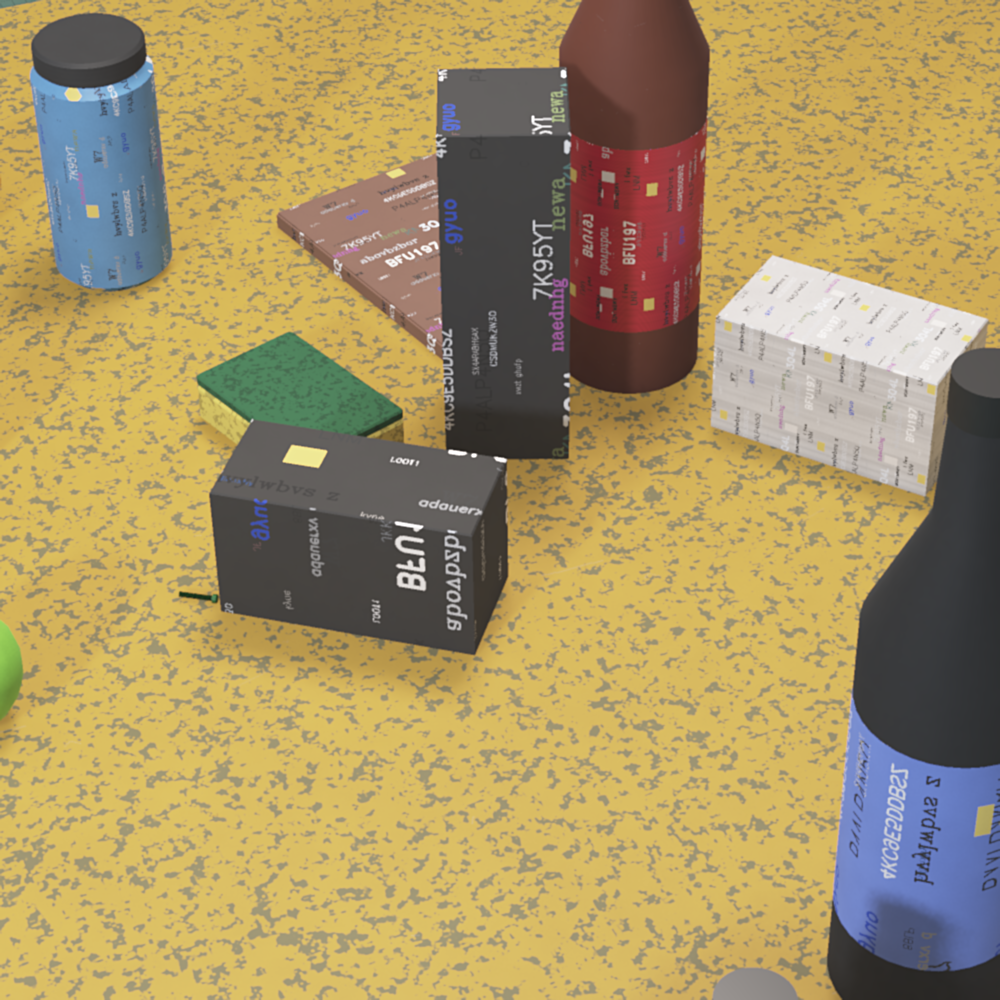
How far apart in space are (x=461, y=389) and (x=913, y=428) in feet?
0.748

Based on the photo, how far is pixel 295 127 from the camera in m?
1.631

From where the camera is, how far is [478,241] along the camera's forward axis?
4.188 feet

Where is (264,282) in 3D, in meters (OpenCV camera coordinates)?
(-0.134, -0.124, 1.494)

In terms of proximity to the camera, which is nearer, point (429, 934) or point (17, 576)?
point (429, 934)

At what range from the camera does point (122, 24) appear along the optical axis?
4.698 feet

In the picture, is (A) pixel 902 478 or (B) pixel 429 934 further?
(A) pixel 902 478

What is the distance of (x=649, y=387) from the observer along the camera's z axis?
140.4 centimetres

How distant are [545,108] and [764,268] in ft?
0.572

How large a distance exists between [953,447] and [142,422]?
0.593 metres

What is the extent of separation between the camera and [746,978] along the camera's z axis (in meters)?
0.925

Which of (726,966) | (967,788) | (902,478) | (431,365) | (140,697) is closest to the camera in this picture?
(967,788)

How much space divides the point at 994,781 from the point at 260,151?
787 millimetres

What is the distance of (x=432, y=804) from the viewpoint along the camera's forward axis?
116.3cm

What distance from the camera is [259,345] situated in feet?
4.578

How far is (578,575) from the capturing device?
128.6 cm

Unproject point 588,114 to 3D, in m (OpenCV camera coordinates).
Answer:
(0.044, -0.192, 1.309)

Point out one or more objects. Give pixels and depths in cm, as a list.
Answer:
- box [505, 259]: 128.3 cm
